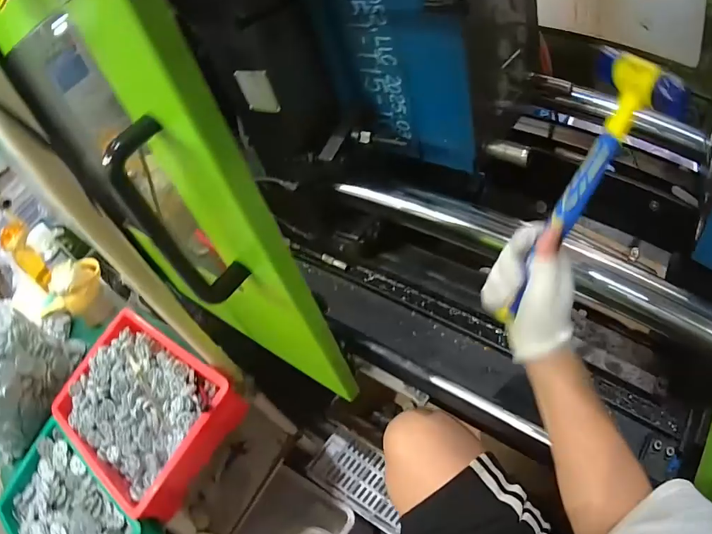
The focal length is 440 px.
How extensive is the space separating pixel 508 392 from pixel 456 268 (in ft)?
0.69

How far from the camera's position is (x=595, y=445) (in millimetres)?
310

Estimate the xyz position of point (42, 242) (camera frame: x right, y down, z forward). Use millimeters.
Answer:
(-725, -83, 824)

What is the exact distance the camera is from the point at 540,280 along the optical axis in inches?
13.29

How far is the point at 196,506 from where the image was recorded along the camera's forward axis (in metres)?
0.76

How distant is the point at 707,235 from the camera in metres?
0.39

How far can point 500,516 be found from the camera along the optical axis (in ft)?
1.46

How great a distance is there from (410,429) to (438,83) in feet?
1.48

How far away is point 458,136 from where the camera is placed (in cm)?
56.4

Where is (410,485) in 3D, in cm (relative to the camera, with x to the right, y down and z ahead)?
(7.4, 28.0, 51.0)

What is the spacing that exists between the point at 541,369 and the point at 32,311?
112.1 centimetres

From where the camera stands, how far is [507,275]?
36.6cm

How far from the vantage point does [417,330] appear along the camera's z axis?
64.9 cm

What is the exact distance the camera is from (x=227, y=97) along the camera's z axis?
1.887ft

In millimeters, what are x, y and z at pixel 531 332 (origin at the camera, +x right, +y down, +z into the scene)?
(149, 52, 346)
